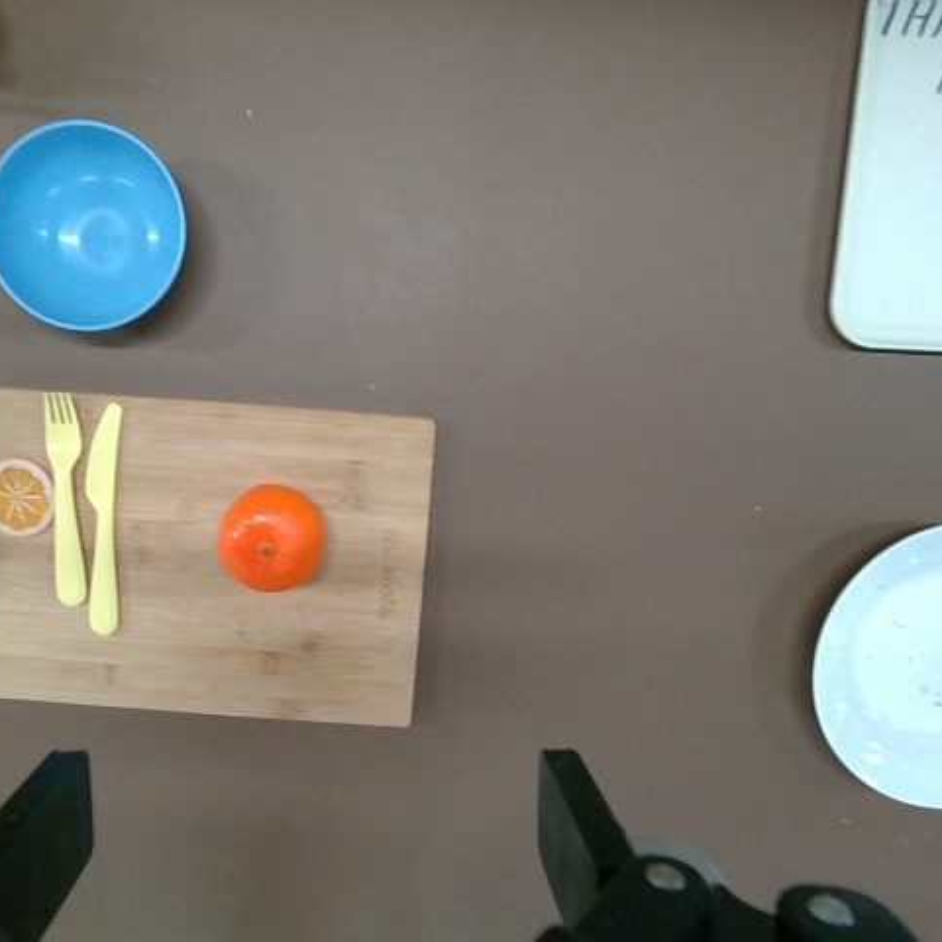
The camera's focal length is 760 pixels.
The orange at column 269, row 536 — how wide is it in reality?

About 7.4 cm

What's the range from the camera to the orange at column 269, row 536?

About 50.9 cm

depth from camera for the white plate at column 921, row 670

About 59.1 cm

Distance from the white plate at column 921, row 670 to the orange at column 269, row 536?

About 51.9 cm

